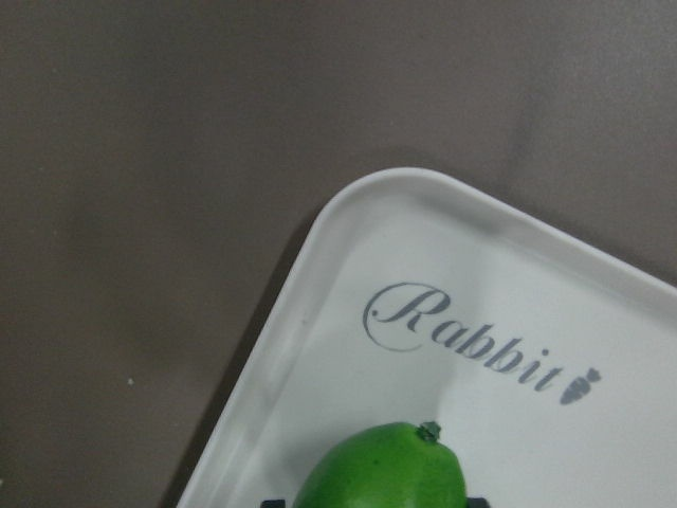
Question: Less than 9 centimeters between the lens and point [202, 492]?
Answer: no

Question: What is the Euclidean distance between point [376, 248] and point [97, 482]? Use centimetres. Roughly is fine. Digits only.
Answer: 14

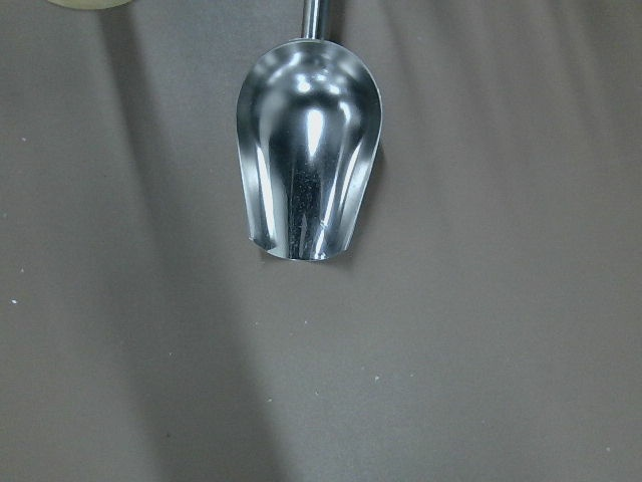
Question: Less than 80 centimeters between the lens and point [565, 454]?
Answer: yes

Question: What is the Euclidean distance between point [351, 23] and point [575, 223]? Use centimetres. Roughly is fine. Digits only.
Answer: 22

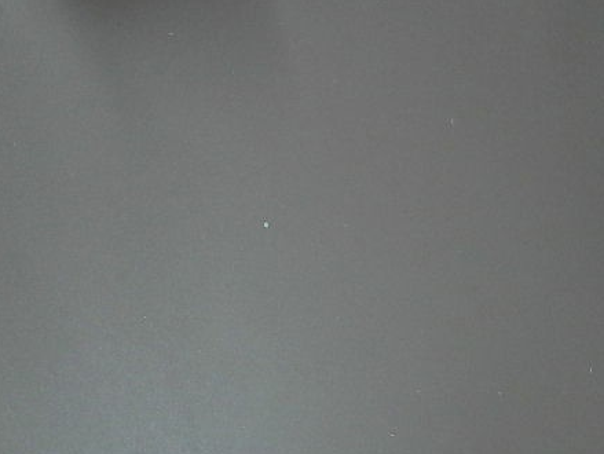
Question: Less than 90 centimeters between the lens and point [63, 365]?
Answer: yes

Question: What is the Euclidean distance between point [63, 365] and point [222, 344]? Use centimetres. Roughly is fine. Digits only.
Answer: 10

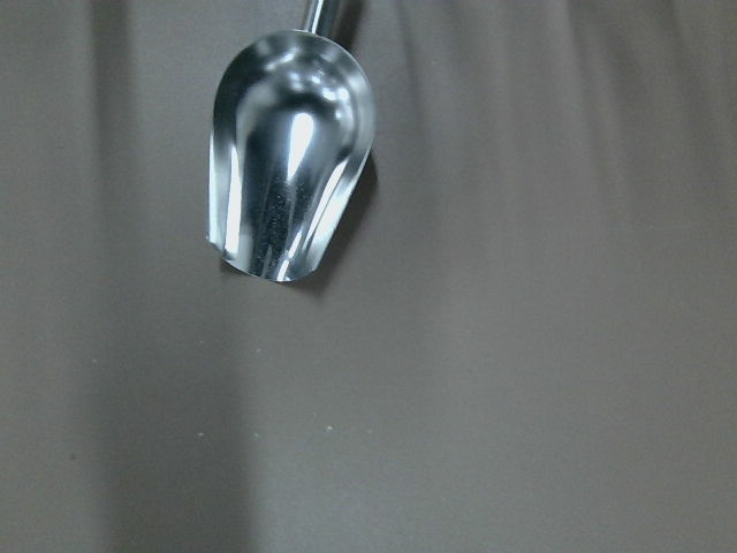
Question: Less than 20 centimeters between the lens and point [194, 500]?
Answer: no

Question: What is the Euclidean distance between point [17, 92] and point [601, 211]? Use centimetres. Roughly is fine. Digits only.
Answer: 39

